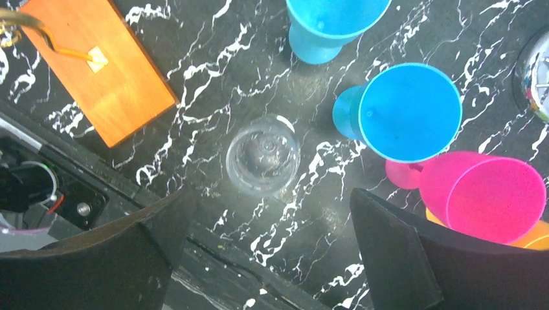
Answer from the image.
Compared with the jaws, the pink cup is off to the right.
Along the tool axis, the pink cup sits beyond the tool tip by seven centimetres.
